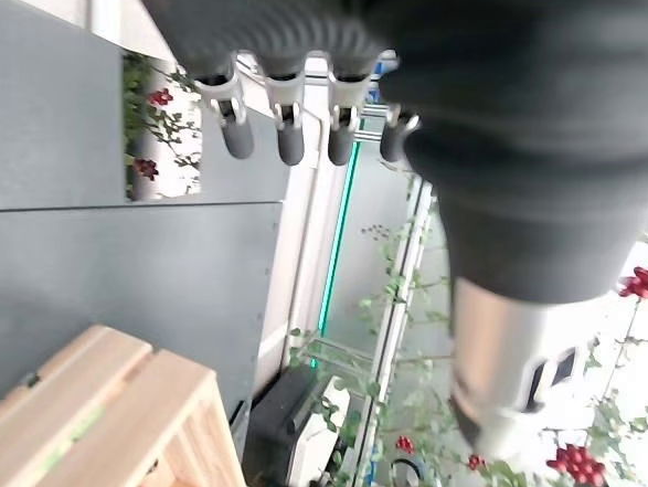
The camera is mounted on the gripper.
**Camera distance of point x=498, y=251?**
61 mm

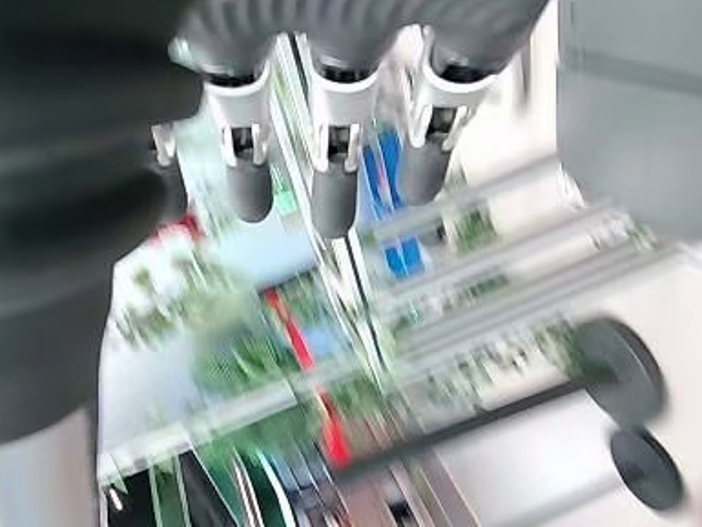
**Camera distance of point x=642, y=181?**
716 mm

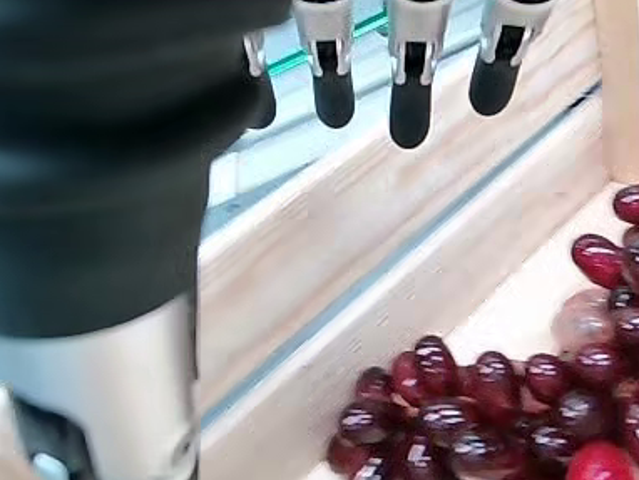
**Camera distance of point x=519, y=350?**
267 mm

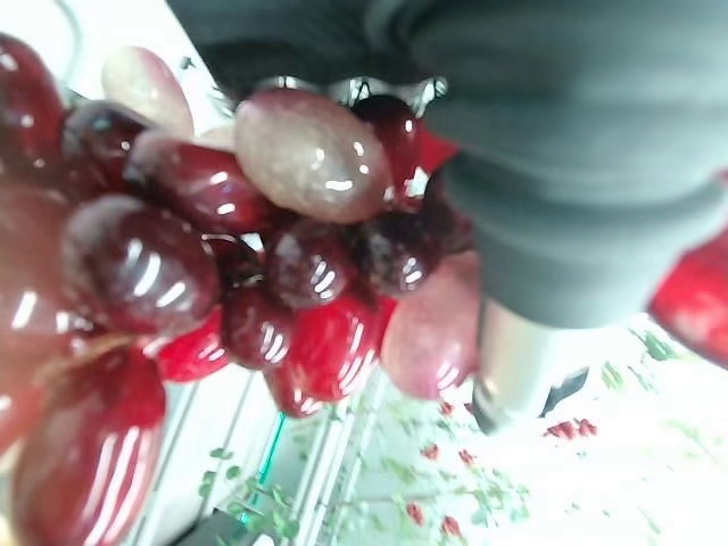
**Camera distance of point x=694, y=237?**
52 mm

